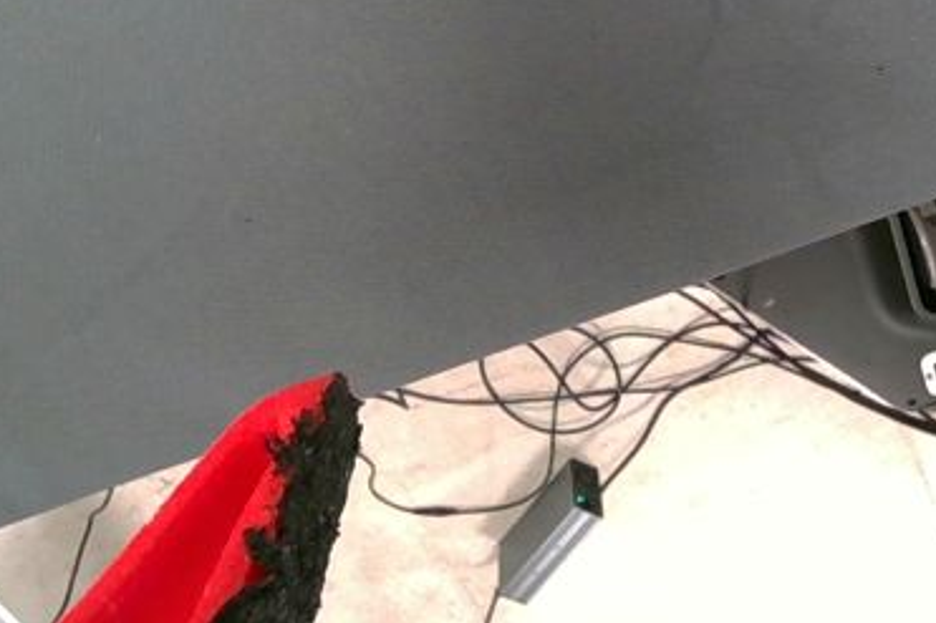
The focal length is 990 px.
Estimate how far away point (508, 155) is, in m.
0.233
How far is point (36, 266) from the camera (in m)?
0.233
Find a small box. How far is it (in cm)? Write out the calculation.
Position in the image: (548, 523)
Endpoints: (498, 591), (597, 473)
Span in pixels = √((597 − 498)² + (591 − 473)²) = 154 px
True span ≈ 21.0 cm
Depth = focal length × true span / span in pixels = 990 × 21.0 / 154 = 135.0 cm
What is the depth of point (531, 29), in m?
0.221
